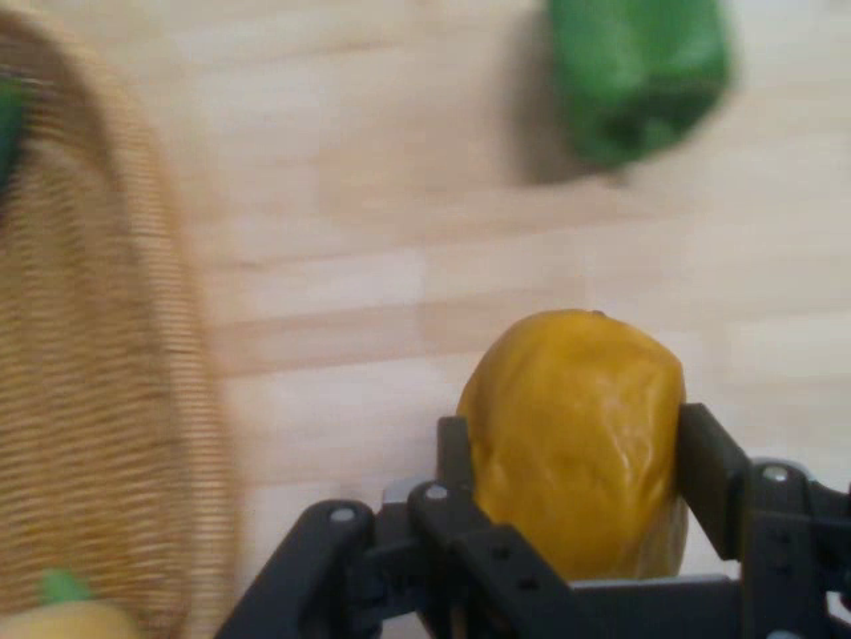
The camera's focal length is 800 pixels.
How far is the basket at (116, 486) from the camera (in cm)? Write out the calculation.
True span ≈ 21.9 cm
Edges: (117, 84), (117, 603)
Span in the image = 603 - 84 = 519 px
Distance from the camera = focal length × true span / span in the image = 800 × 21.9 / 519 = 33.8 cm
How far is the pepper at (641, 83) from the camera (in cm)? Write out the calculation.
True span ≈ 6.0 cm
Edges: (556, 83), (729, 83)
Span in the image = 729 - 556 = 173 px
Distance from the camera = focal length × true span / span in the image = 800 × 6.0 / 173 = 27.7 cm
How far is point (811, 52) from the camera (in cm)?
32.7
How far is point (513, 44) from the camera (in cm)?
34.9
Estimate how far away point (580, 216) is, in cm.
33.5
